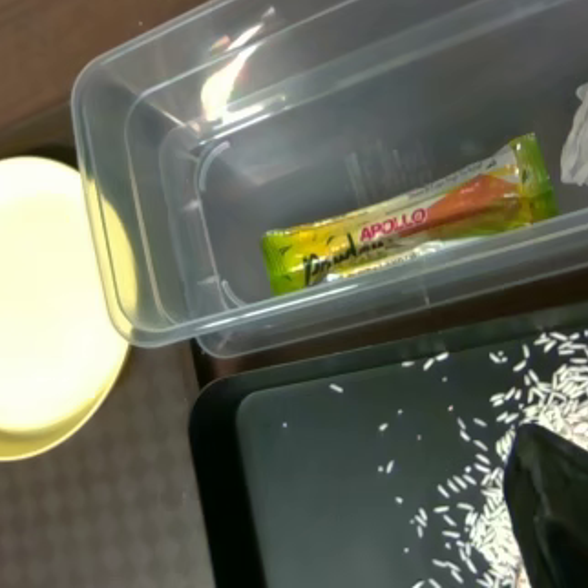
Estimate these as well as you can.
Prompt: how far in front of the tool tip is the black tray near <311, 526>, along the approach
Answer in a sentence.
Response: The black tray near <311, 526> is 13.9 cm ahead.

Prompt: how much up/down does the arm need to go, in the end effector's frame, to face the black tray near <311, 526> straight on
Tell me briefly.
Response: A correction of 17.2 cm down.

Prompt: How far sideways must you move the gripper to be aligned with the black tray near <311, 526>? Answer in a sentence.
Response: I'd say 5.1 cm right.

